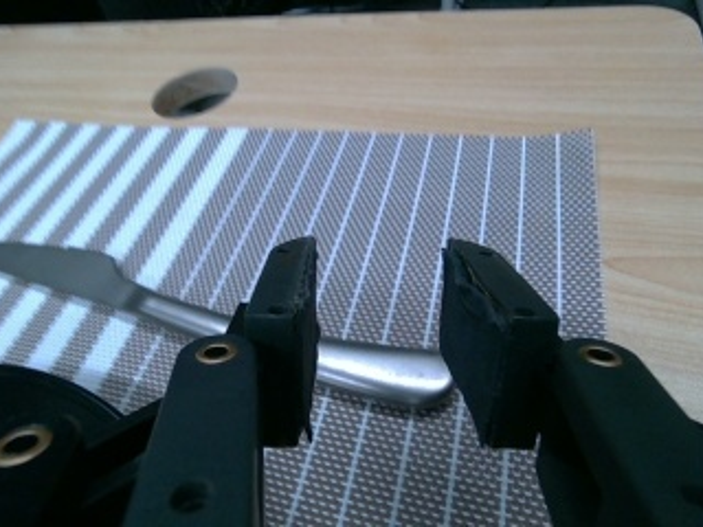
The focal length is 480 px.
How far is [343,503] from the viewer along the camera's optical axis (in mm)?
123

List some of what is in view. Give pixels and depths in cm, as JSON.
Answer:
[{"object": "knife", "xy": [150, 299], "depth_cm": 17.3}]

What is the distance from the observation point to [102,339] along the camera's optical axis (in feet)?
0.548

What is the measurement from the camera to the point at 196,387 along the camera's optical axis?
2.50 inches

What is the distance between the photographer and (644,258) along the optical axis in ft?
0.511

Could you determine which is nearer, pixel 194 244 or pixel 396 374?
pixel 396 374

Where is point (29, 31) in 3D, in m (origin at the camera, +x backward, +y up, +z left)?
(-0.362, 0.180, 0.250)

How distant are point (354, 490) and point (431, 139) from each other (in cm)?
14.5

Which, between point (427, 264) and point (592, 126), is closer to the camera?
point (427, 264)

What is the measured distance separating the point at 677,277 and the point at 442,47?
16.8 centimetres

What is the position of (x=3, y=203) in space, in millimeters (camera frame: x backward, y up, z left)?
(-227, 29, 170)

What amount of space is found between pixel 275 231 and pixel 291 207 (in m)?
0.014

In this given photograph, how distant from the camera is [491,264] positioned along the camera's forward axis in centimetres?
9.1

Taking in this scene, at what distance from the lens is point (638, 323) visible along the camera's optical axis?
142mm

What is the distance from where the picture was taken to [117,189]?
0.220 meters

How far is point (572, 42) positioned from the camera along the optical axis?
23.9 cm

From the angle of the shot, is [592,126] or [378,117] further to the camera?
[378,117]

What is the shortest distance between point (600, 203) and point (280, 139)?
0.139 m
